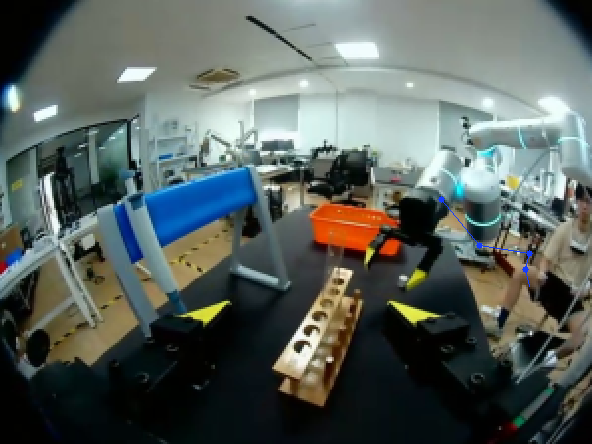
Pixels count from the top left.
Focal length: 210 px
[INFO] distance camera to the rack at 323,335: 0.25 m
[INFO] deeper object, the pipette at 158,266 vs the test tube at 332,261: the test tube
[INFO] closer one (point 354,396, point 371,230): point 354,396
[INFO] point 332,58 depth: 2.71 m
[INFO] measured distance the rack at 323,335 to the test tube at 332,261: 0.10 m
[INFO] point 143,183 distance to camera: 3.82 m
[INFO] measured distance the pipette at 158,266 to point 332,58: 3.84 m
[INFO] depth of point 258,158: 2.51 m
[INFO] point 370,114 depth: 4.42 m
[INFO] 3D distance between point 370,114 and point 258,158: 3.47 m
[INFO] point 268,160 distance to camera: 5.36 m
